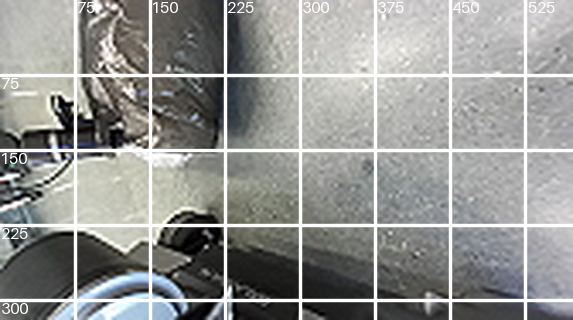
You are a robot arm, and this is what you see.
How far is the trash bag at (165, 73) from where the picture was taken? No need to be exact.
around 43 cm
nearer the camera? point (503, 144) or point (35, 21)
point (503, 144)
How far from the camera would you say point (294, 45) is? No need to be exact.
around 44 cm
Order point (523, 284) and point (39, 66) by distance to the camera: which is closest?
point (523, 284)
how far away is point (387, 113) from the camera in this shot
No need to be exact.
around 39 cm
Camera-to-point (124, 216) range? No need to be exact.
around 113 cm
